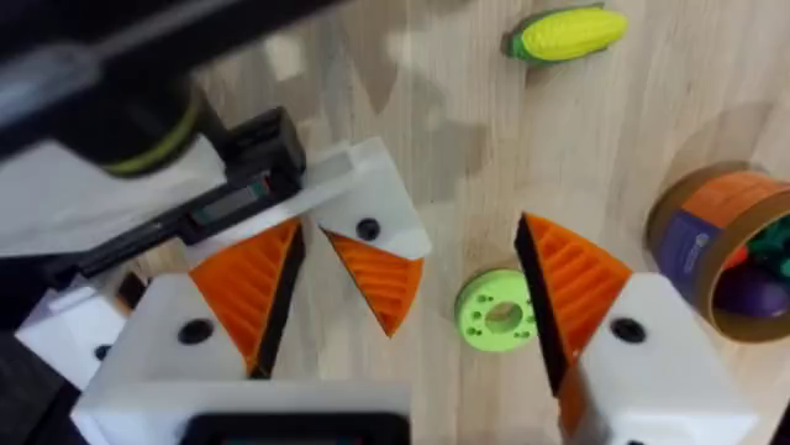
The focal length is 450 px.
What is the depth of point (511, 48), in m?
0.35
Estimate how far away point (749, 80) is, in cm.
38.9
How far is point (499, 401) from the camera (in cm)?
51.4
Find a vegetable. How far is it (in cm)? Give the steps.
Position in the image: (567, 33)
Edges: (507, 47), (626, 21)
Apparent size = √((626 - 507)² + (47 - 21)²) = 122 px
Real size ≈ 8.8 cm
Depth = focal length × real size / apparent size = 450 × 8.8 / 122 = 32.5 cm
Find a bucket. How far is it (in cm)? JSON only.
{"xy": [722, 254], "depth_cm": 34.5}
